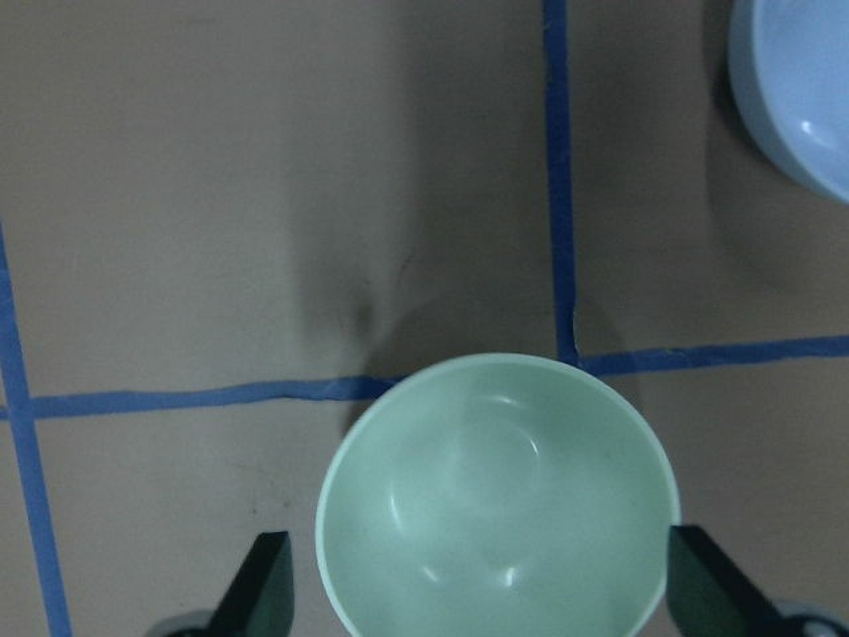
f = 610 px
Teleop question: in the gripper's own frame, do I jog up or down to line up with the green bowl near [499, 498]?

down

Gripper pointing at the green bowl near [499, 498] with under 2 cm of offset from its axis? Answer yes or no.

no

